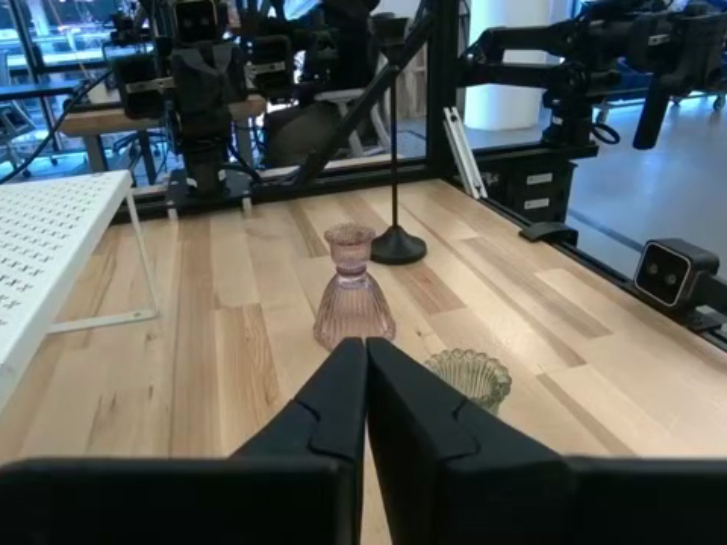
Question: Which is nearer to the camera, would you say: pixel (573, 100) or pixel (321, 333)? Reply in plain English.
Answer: Between pixel (573, 100) and pixel (321, 333), the lens is nearest to pixel (321, 333).

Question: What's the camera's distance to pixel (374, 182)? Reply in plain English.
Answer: Relative to the camera, pixel (374, 182) sits at a depth of 77.4cm.

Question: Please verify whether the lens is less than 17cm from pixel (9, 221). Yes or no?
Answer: no

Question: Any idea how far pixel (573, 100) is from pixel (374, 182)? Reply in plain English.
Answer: The estimated distance from pixel (374, 182) to pixel (573, 100) is 33.9cm.

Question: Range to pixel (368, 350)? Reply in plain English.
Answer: In camera coordinates, pixel (368, 350) has a depth of 9.8cm.

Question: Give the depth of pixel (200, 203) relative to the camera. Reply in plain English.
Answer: From the viewpoint of this photo, pixel (200, 203) is 69.3cm away.

